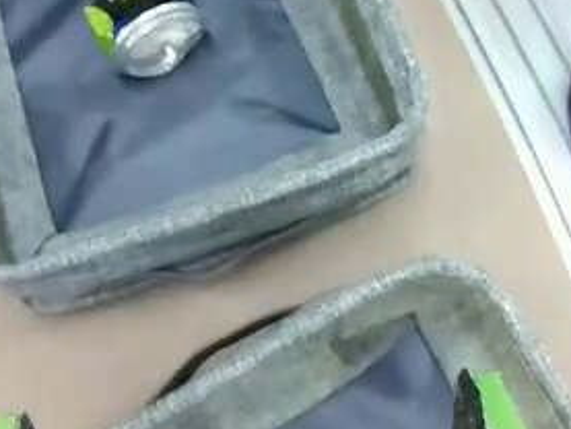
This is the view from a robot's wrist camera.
In the actual world, the surface at (1, 341) is how far from the surface at (479, 135)? 11.2 inches
Estimate depth: the surface at (541, 36). 22.3 inches
How far does the camera sit from the surface at (262, 56)? 16.2 inches
How much distance separates the camera from the surface at (52, 149)? 15.6 inches
What is the direct line distance between the surface at (182, 17) and the surface at (52, 149)? 4.0 inches
